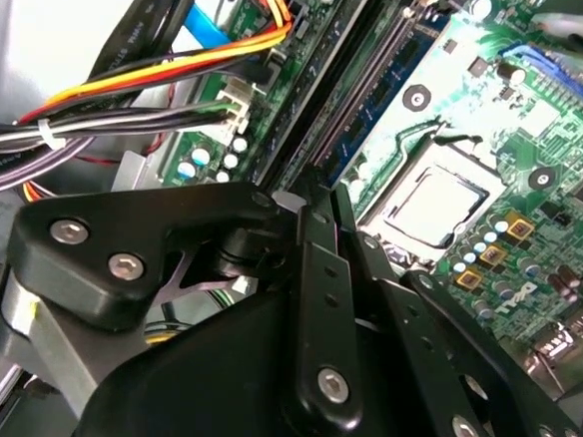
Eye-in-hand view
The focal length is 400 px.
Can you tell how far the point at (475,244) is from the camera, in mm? around 198 mm
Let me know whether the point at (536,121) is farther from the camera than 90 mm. yes
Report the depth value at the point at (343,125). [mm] around 168 mm
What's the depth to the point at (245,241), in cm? around 11.3 cm
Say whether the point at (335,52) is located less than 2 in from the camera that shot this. no
